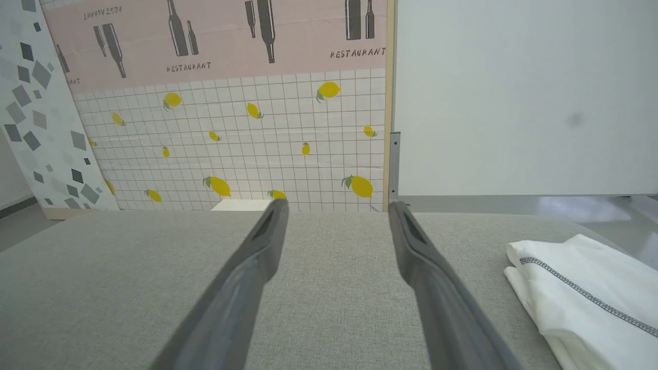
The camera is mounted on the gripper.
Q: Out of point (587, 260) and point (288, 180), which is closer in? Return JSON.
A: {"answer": "point (587, 260)"}
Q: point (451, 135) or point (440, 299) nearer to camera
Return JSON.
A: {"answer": "point (440, 299)"}
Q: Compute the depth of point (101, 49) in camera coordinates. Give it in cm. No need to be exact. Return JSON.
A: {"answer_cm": 91}
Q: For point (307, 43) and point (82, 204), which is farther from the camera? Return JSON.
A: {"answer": "point (82, 204)"}
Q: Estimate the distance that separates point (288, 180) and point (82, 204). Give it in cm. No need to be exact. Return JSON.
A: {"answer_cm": 112}
